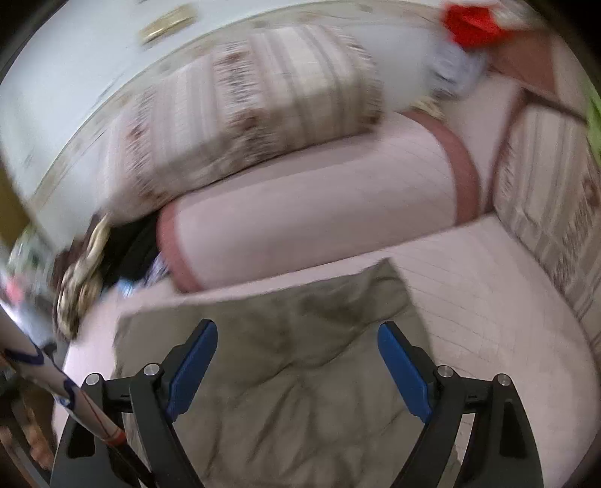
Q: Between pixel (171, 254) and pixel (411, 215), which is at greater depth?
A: Pixel (171, 254).
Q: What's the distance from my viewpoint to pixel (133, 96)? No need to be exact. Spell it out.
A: Forty-five centimetres.
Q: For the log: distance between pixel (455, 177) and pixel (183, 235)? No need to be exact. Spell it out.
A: Sixty-four centimetres.
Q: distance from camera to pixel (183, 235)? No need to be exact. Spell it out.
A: Forty-nine centimetres.
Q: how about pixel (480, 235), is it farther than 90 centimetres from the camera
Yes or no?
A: No.
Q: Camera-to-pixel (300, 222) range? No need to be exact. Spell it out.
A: Forty-five centimetres.
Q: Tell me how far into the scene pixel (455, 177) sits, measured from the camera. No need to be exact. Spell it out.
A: Forty-one centimetres.
